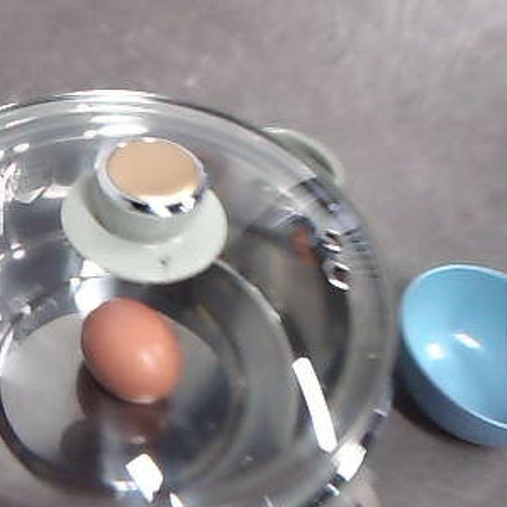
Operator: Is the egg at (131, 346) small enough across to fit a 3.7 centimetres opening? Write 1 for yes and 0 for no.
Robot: 0
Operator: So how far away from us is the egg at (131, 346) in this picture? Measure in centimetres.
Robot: 38.7 centimetres
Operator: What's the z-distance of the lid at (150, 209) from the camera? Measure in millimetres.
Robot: 316 millimetres
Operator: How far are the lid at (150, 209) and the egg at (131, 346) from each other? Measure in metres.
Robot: 0.104 metres
